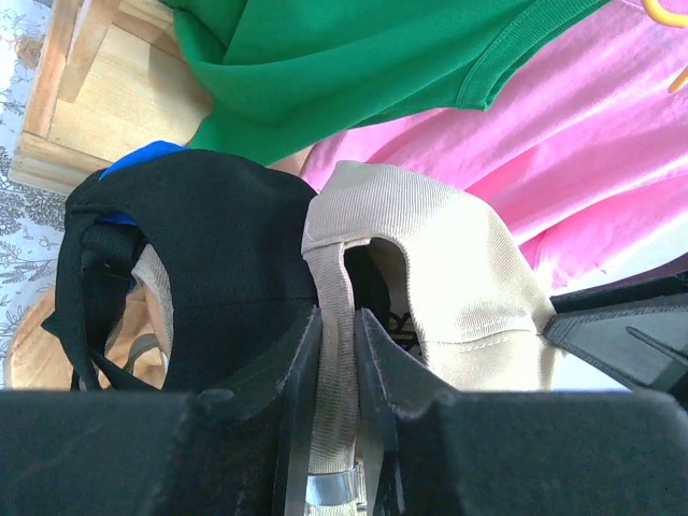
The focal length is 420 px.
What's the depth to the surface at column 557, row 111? 37.8 centimetres
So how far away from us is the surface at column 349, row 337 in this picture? 14.2 centimetres
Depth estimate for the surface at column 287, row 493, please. 6.9 centimetres
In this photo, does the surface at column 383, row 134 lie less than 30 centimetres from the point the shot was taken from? no
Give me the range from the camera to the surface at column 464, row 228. 17.5 centimetres
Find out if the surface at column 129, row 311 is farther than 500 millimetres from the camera no
